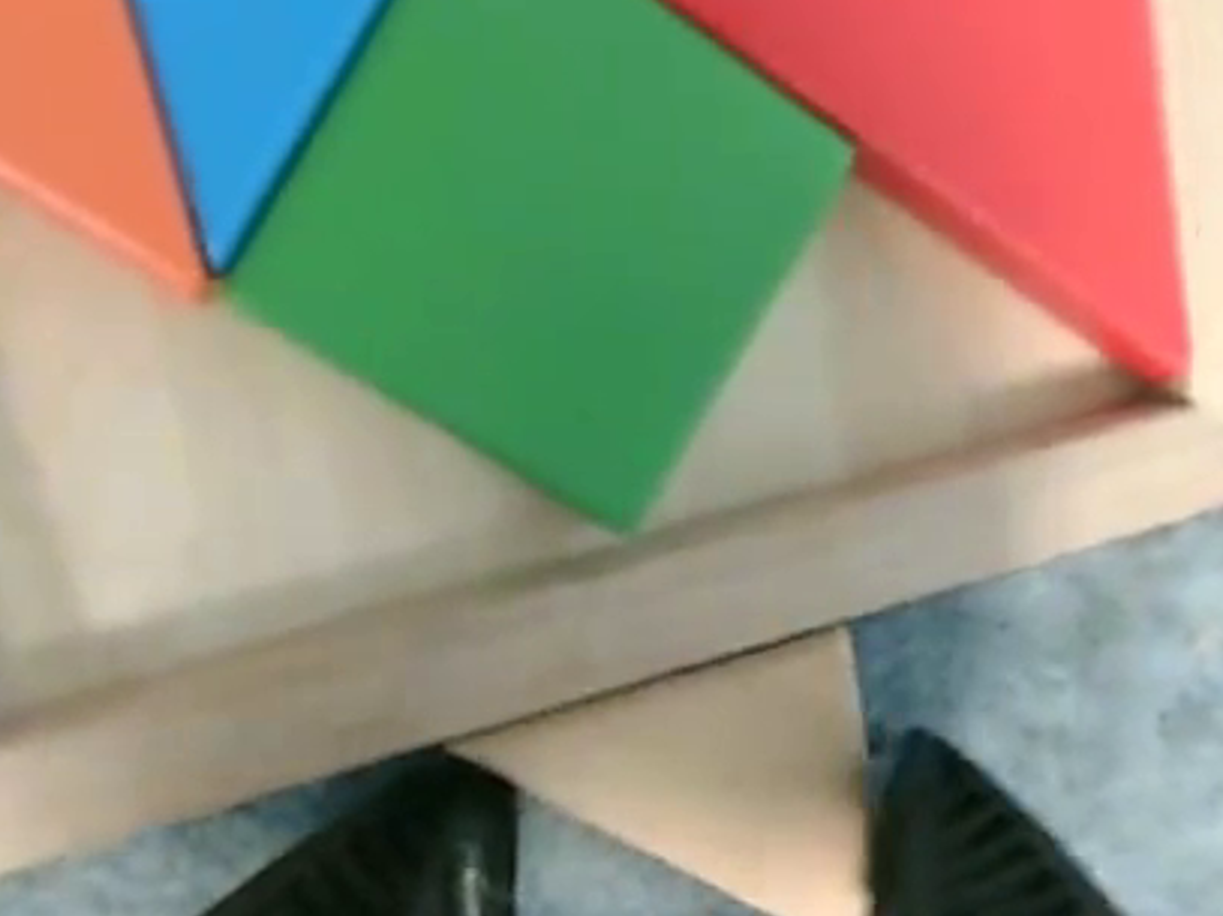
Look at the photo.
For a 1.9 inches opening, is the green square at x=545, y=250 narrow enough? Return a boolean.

True

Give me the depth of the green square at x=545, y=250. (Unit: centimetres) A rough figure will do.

10 centimetres.

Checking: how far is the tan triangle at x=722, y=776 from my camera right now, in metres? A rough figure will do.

0.12 metres.

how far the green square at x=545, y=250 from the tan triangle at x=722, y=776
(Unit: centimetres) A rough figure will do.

5 centimetres.

